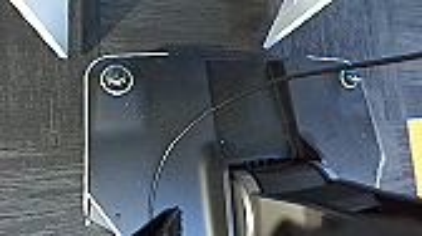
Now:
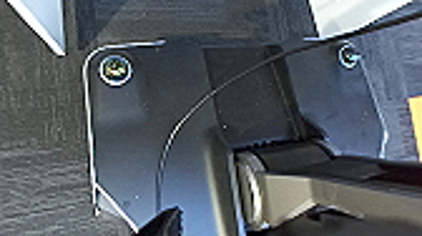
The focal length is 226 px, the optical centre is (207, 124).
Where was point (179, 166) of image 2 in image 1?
[174, 181]
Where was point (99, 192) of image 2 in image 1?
[91, 203]
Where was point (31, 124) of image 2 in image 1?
[28, 125]
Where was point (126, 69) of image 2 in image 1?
[128, 79]
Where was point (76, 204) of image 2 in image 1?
[67, 209]
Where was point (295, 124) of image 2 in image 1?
[292, 141]
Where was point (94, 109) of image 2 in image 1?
[92, 118]
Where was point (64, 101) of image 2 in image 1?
[62, 104]
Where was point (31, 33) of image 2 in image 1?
[34, 35]
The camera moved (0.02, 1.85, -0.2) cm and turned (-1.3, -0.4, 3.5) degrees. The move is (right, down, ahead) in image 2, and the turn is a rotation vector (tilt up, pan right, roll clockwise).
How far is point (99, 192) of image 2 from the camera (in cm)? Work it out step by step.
Match in image 1: (91, 203)
Lens distortion: small
Corrected for the turn = (91, 203) rotated by (1.3, 0.4, -3.5) degrees = (99, 204)
Disparity in y = 204 - 192 = 12 px
Pixels from centre = 204 - 124 = 80 px
Depth = (focal length * move down - pixels from centre * move ahead) / disparity = (226 * 1.85 - 80 * (-0.2)) / 12 = (418.1 - (-16)) / 12 = 434.1 / 12 = 36.2 cm
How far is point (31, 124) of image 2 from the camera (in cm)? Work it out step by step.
Match in image 1: (28, 125)
Lens distortion: small
Corrected for the turn = (28, 125) rotated by (1.3, 0.4, -3.5) degrees = (31, 131)
Disparity in y = 131 - 124 = 7 px, too small to triangulate
Depth by eye ~ 58.3 cm
